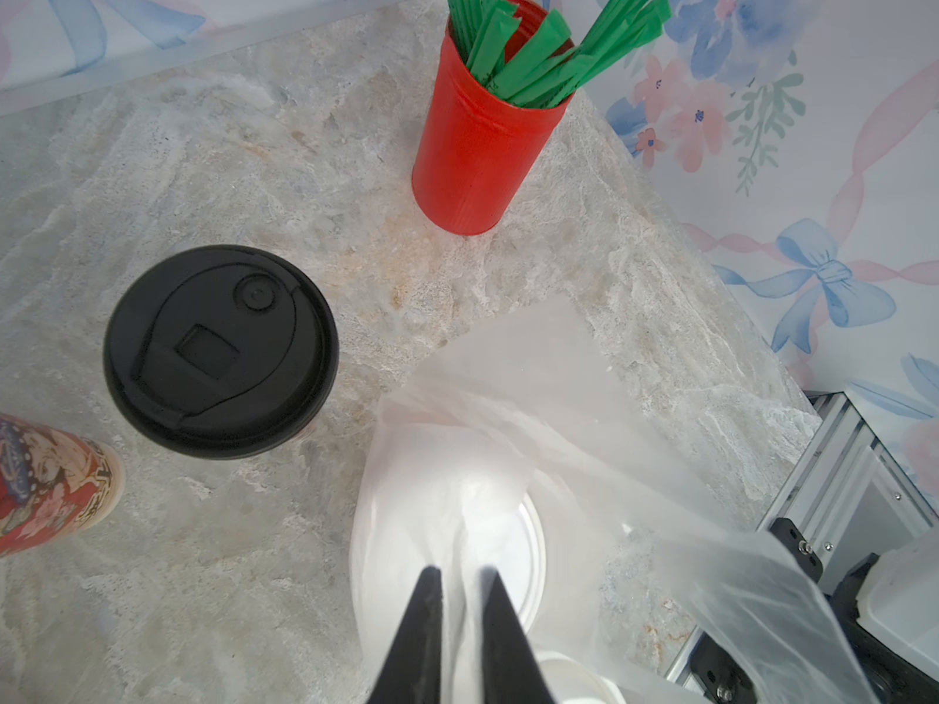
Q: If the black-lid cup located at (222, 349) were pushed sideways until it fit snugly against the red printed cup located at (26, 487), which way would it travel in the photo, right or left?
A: left
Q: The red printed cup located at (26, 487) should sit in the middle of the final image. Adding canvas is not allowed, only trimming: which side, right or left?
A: right
